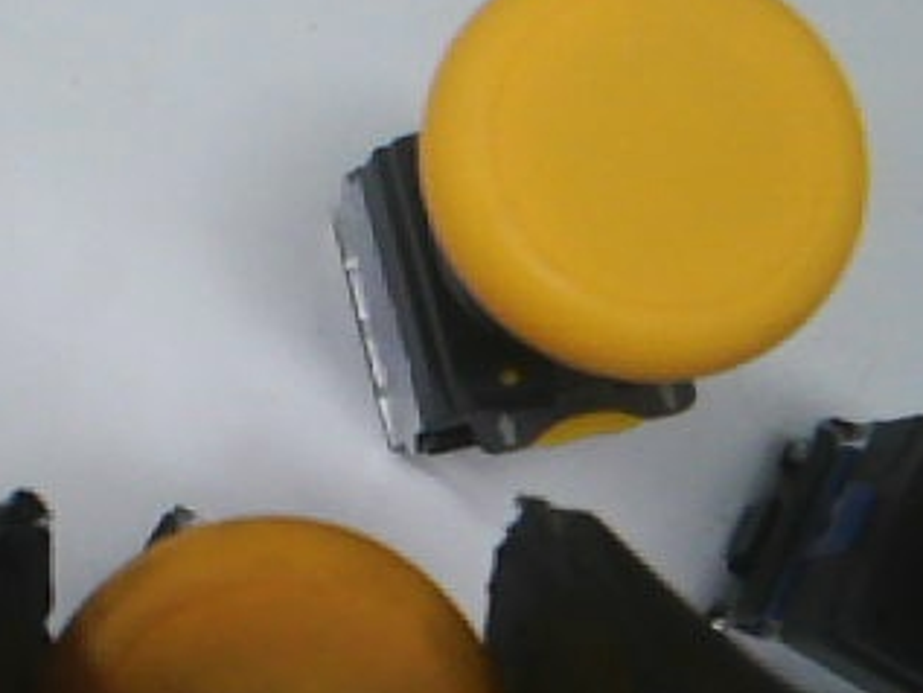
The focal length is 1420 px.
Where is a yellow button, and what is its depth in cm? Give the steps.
Pixel: (642, 138)
Edges: (423, 164), (866, 164)
Size in the image = 866 − 423 = 443 px
Actual size ≈ 3.8 cm
Depth = focal length × actual size / size in the image = 1420 × 3.8 / 443 = 12.2 cm
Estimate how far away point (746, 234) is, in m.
0.120
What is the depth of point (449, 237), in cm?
12.1
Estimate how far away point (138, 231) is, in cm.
19.3
